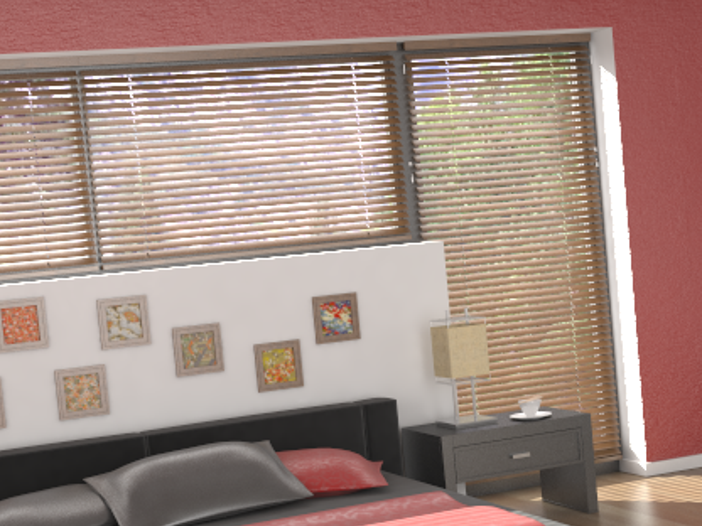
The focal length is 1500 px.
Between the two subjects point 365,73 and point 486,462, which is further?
point 365,73

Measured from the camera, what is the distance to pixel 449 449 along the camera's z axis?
19.8 feet

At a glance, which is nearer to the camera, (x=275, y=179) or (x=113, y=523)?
(x=113, y=523)

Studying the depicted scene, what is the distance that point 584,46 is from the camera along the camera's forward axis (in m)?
7.13

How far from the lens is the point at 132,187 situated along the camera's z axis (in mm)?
6301

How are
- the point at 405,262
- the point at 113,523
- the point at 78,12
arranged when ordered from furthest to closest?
1. the point at 405,262
2. the point at 78,12
3. the point at 113,523

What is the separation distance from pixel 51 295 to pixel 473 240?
2016mm

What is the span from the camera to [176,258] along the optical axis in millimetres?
6340

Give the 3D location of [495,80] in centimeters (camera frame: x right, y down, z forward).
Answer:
(67, -85, 700)

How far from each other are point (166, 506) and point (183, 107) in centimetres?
197

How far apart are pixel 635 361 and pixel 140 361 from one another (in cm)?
241

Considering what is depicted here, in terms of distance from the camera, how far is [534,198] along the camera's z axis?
279 inches

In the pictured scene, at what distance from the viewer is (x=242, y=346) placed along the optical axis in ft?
20.2

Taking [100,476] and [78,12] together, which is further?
[78,12]

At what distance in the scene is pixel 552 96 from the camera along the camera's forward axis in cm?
704

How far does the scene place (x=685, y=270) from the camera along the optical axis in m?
7.11

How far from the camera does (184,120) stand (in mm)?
6371

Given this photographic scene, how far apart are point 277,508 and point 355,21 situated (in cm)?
224

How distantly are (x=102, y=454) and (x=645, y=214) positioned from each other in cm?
283

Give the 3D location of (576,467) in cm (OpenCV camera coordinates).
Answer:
(96, 87, 633)

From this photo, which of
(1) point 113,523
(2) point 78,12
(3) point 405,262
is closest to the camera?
(1) point 113,523

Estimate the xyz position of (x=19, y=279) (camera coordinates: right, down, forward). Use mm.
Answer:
(-1358, 67, 6140)

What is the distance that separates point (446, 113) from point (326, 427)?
1667 mm
